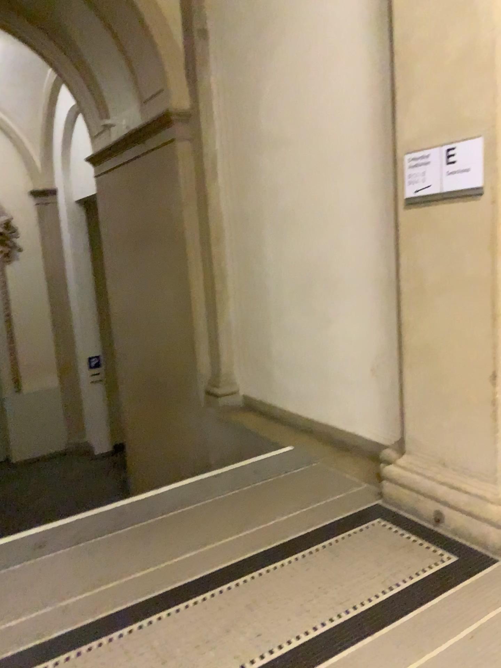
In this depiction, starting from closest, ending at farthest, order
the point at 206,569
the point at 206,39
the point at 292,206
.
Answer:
1. the point at 206,569
2. the point at 292,206
3. the point at 206,39

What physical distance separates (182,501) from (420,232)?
197cm

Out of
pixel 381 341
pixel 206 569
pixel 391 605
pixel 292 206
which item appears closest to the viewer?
pixel 391 605

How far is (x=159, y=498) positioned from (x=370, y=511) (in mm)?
1205

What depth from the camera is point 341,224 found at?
141 inches

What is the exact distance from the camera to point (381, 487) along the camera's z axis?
3049 millimetres

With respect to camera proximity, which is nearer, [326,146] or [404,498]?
[404,498]

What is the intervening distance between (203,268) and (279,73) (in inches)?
67.9

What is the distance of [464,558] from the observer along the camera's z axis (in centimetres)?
243

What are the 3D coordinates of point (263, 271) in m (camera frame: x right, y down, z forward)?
(0.11, -0.44, 4.43)

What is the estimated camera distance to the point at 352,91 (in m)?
3.36

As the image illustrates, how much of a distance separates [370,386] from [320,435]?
720 mm

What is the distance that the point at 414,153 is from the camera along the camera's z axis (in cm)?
263

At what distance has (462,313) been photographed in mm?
2578

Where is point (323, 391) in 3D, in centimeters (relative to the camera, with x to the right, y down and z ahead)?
(53, 46, 396)

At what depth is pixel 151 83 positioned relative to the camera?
4773mm

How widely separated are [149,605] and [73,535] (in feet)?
2.64

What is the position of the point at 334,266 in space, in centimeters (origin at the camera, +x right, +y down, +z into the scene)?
(57, -40, 371)

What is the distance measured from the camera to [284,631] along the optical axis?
81.1 inches

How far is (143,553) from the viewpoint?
265 cm

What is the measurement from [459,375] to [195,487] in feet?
5.51

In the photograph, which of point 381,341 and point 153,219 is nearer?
point 381,341
